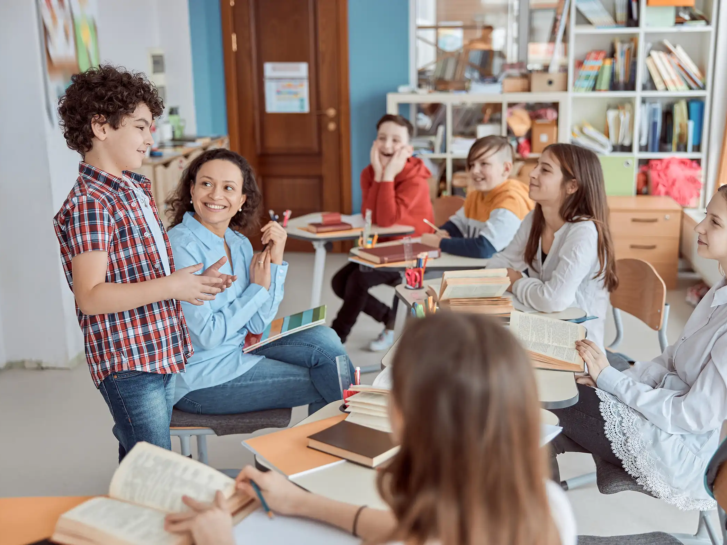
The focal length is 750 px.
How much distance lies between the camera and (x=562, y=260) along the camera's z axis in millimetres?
2575

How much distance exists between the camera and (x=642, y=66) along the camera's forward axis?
5366mm

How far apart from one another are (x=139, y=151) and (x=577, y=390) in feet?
4.03

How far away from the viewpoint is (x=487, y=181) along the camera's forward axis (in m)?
3.53

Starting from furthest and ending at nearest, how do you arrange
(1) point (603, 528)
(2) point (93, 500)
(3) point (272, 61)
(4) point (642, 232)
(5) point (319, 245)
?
1. (3) point (272, 61)
2. (4) point (642, 232)
3. (5) point (319, 245)
4. (1) point (603, 528)
5. (2) point (93, 500)

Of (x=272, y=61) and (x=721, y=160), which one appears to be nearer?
(x=721, y=160)

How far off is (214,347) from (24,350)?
2134mm

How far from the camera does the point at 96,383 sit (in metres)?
1.80

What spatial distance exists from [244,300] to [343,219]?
188cm

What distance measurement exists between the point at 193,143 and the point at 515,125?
2320 millimetres

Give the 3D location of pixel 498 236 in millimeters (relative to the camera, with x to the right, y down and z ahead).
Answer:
(596, -159, 3295)

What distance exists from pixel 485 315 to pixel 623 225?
4.47 meters

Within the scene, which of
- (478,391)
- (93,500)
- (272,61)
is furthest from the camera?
(272,61)

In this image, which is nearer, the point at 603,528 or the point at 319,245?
the point at 603,528

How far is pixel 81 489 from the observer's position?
2730mm

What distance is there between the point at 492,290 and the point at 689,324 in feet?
2.03

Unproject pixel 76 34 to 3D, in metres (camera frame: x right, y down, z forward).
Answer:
(-1.48, -1.23, 3.89)

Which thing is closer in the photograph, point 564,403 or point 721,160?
point 564,403

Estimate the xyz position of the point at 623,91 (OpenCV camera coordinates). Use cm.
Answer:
(190, -133, 546)

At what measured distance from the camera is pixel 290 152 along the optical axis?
617 centimetres

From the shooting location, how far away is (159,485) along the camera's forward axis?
126 cm

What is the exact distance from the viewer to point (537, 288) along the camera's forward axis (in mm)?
2529

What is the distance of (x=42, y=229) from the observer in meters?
3.68
